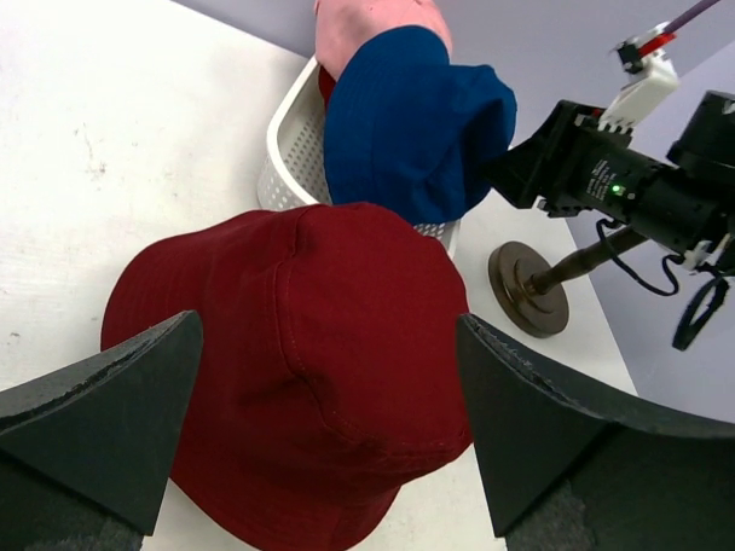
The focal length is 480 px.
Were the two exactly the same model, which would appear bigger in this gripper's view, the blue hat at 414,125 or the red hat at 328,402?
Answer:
the red hat
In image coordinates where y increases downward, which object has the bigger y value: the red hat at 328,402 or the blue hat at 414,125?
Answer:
the red hat
